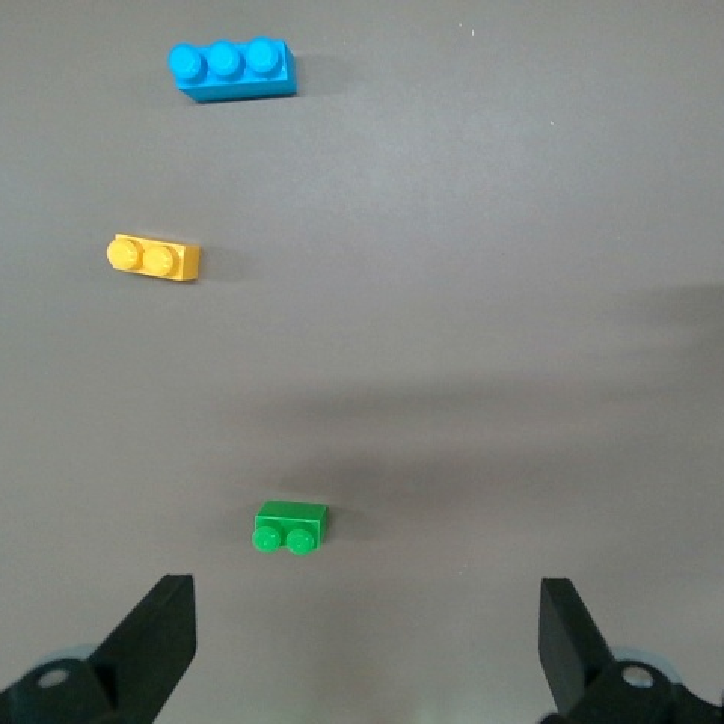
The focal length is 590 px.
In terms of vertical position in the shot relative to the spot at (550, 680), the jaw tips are further up.
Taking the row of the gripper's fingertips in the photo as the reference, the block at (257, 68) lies above it.
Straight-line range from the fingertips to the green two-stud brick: 0.41 metres.
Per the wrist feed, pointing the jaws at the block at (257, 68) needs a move up.
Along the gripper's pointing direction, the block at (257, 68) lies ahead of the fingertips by 0.33 metres.
